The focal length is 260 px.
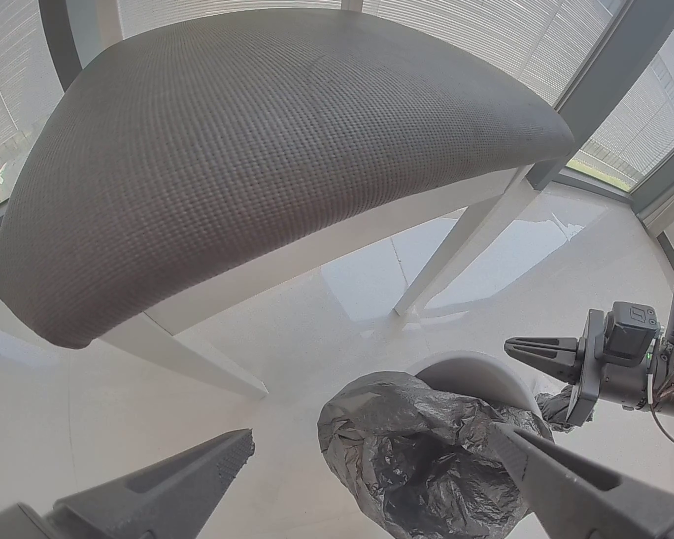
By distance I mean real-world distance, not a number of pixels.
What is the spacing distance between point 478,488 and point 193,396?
0.47m

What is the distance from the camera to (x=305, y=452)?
1.224 feet

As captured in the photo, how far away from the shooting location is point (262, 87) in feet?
0.26

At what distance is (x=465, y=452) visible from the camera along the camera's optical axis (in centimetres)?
24.0

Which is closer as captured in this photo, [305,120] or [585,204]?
[305,120]

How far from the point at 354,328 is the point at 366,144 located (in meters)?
0.46

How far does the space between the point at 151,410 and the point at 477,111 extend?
1.965 feet

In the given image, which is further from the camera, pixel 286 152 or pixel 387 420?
pixel 387 420

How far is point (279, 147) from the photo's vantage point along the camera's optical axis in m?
0.07

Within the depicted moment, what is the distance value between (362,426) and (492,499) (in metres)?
0.19

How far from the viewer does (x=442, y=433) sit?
7.98 inches

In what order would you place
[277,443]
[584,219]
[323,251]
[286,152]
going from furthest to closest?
[584,219] → [277,443] → [323,251] → [286,152]

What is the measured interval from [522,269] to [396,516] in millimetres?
744

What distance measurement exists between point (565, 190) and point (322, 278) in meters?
1.34

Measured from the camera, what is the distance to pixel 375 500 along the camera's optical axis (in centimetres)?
17.1

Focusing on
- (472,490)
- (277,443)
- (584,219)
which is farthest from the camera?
(584,219)

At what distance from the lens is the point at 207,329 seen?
476 mm

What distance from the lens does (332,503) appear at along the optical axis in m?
0.33

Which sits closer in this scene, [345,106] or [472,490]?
[345,106]

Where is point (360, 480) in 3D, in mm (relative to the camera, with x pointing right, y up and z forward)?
(18, -192, 185)

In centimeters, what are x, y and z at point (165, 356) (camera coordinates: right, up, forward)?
(-10.7, -5.0, 13.6)

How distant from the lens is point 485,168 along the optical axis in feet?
0.37

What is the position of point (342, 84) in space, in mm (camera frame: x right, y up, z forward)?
(1, 71, 87)
